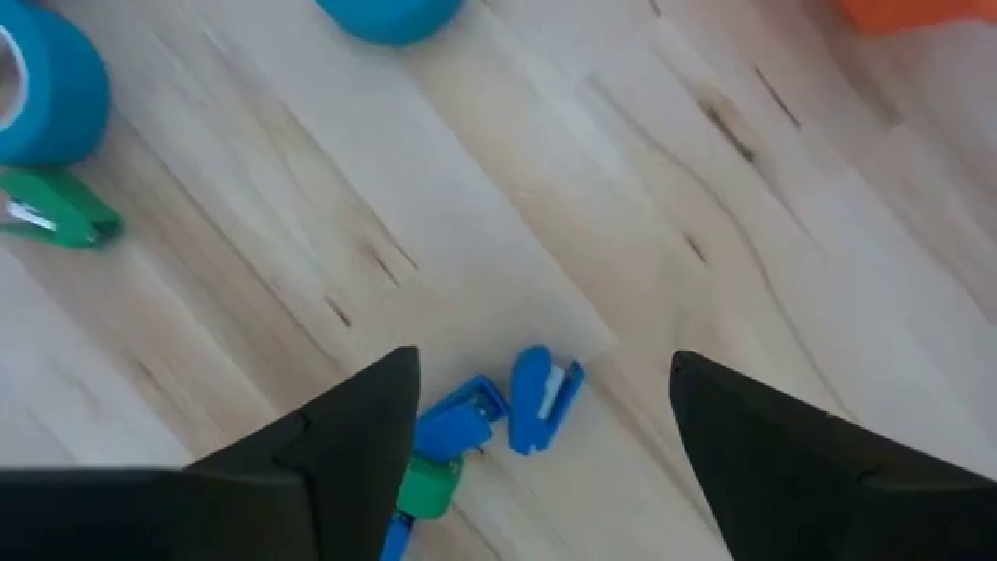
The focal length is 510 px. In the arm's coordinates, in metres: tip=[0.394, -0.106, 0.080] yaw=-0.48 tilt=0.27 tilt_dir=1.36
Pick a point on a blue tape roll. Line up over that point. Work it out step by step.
Blue tape roll: at (53, 123)
Going straight down, the gripper lands at: (543, 306)
Error right in the picture ≈ -0.178 m
Error up in the picture ≈ 0.066 m
Picture right, in the arm's axes = (cos(yaw), sin(yaw)) = (cos(-0.48), sin(-0.48)) = (0.887, -0.462)
Picture up, in the arm's axes = (-sin(yaw), cos(yaw)) = (0.462, 0.887)
Move = error right · picture right + error up · picture up = -0.178 · (0.887, -0.462) + 0.066 · (0.462, 0.887) = (-0.127, 0.141) m
Target = tip + move = (0.394, -0.106) + (-0.127, 0.141) = (0.267, 0.035) m
Distance to move = √((-0.127)² + 0.141²) = 0.190 m
Lined up to begin with (within 0.02 m)? 0.190 ≥ 0.02, so no
